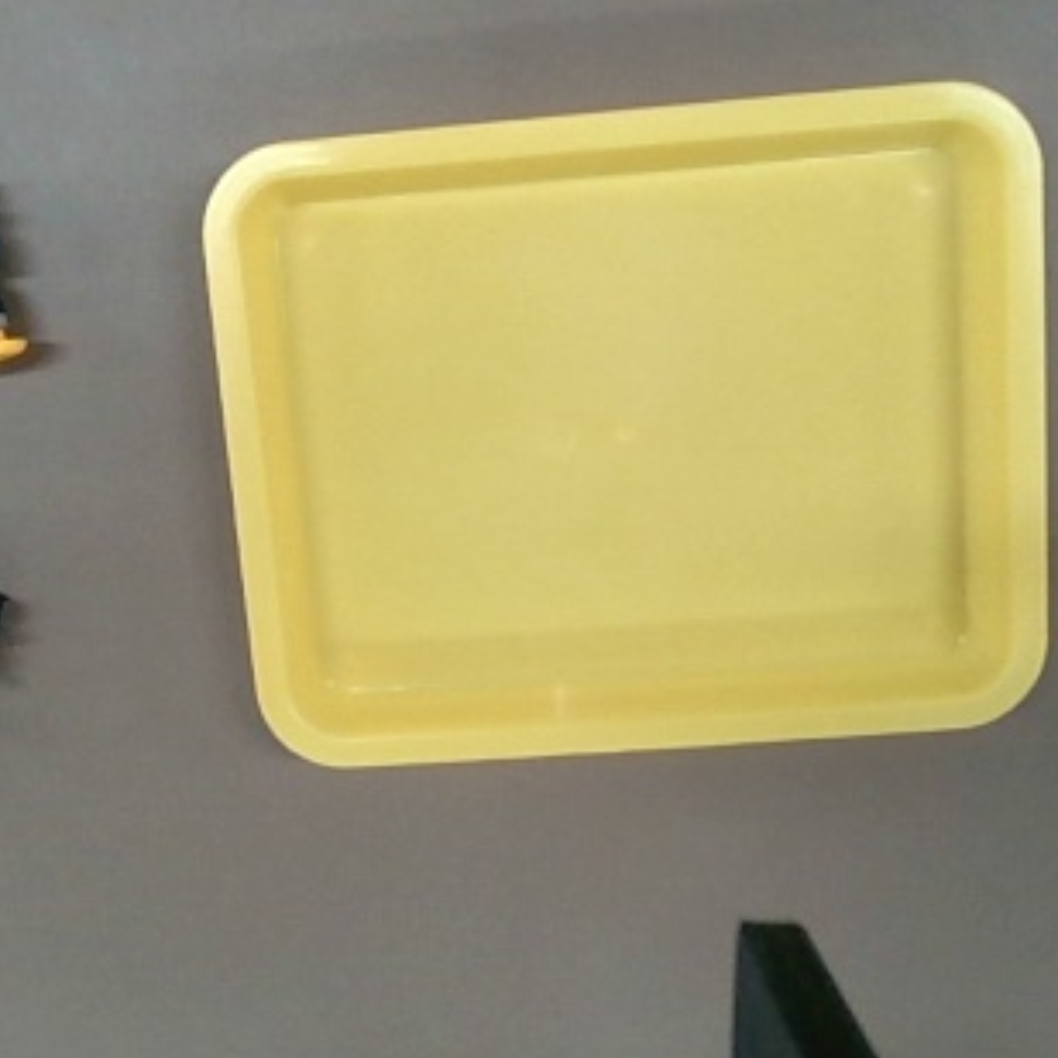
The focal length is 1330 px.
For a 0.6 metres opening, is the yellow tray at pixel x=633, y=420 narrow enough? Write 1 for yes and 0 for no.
1
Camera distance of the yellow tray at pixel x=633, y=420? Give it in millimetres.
568
